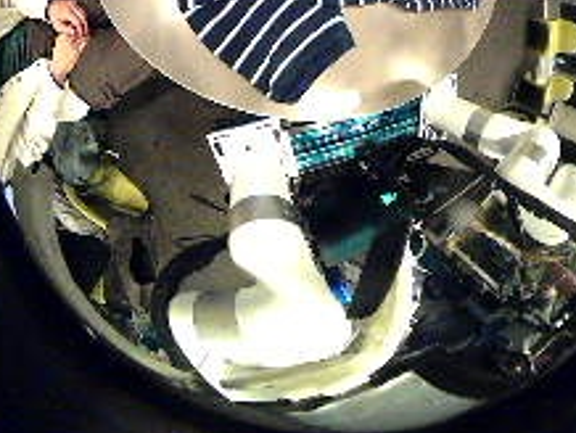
Operator: I want the one farther from the camera, point (188, 199) or point (178, 151).
Robot: point (188, 199)
Operator: What is the direct line distance between point (178, 151) and point (479, 96) in mm? Leave out the unit.
Robot: 2600
Operator: i need the depth for point (479, 96)
(in mm) Leave out the unit.
Robot: 1179
Operator: Is point (260, 188) nearer the camera than point (426, 128) is?
Robot: Yes
Operator: How far into the scene is point (276, 67), counting from the camera in mm? Leave out the unit.
Robot: 199
Operator: Can you tell how far point (424, 128) is from the camera in mm? Leave out the unit.
Robot: 407
Operator: In three-dimensional space, how far apart are point (426, 128) and point (276, 67) in mm? Leave out the unit.
Robot: 424
